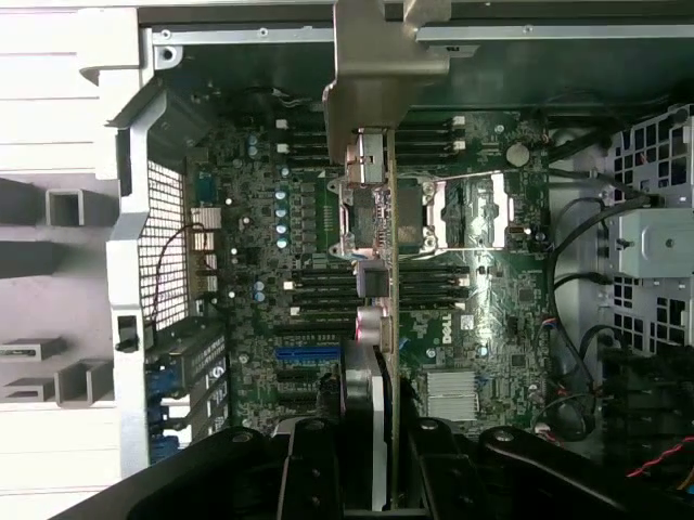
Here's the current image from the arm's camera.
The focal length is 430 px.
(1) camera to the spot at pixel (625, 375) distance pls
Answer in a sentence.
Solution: The spot at pixel (625, 375) has a depth from the camera of 31.1 centimetres.
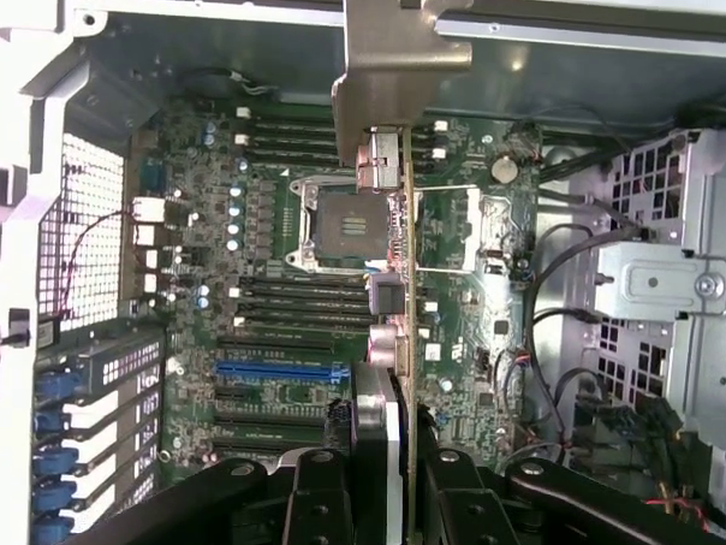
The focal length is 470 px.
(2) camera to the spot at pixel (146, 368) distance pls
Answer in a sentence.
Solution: The spot at pixel (146, 368) has a depth from the camera of 33.5 centimetres.
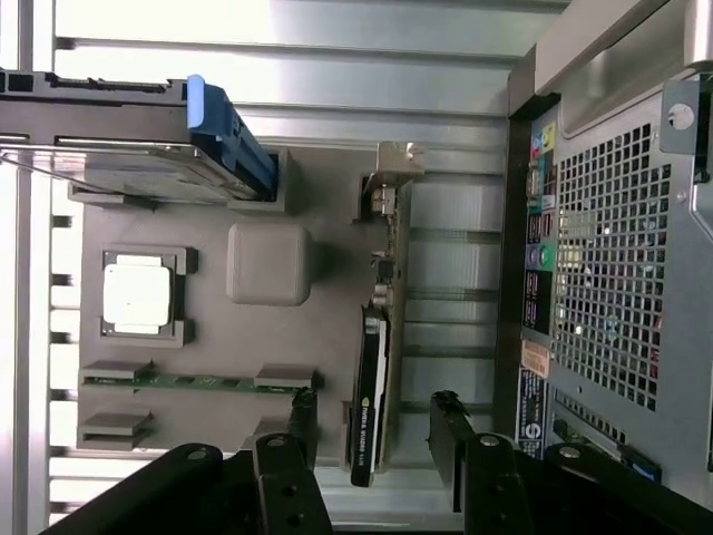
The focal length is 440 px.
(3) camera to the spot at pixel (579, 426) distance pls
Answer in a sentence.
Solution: The spot at pixel (579, 426) has a depth from the camera of 22.8 centimetres.
